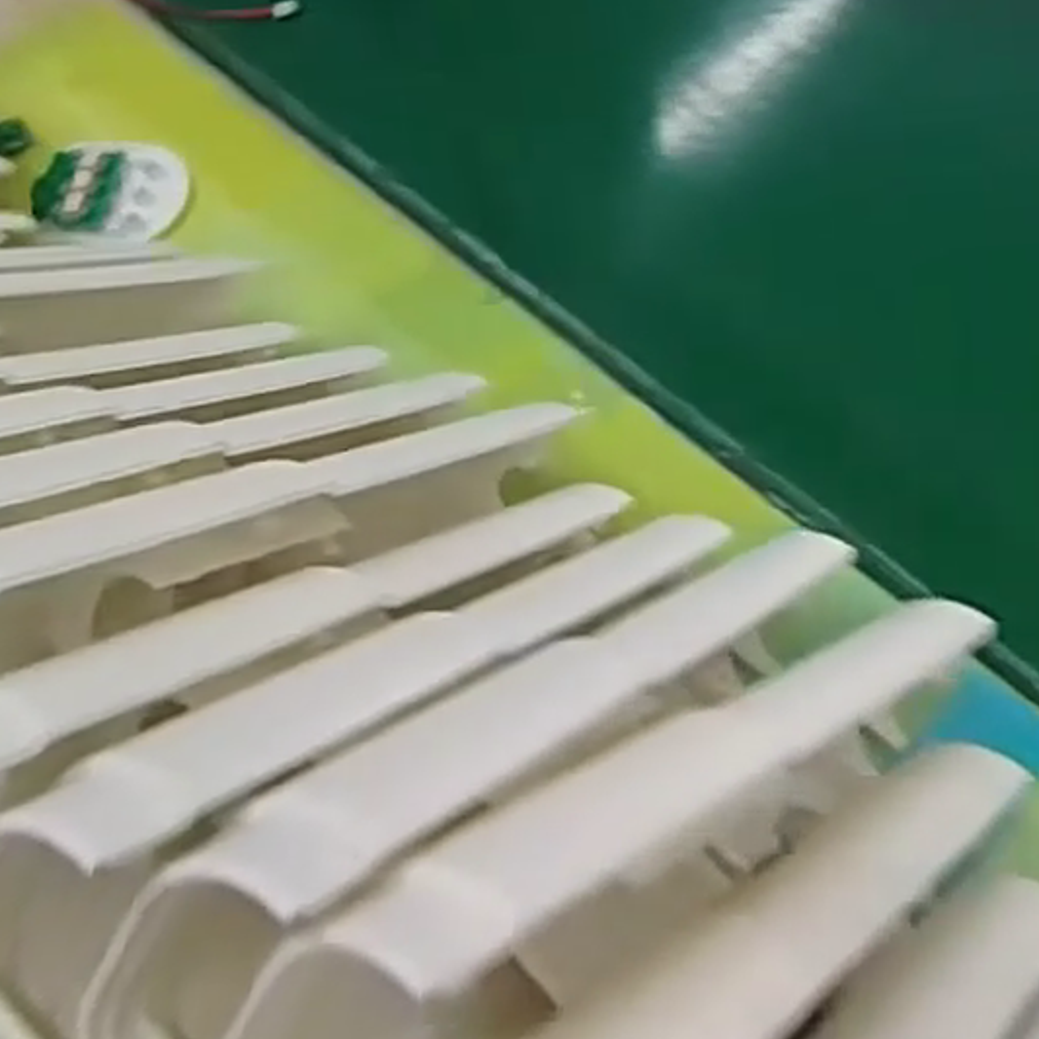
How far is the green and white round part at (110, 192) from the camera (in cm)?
53.0
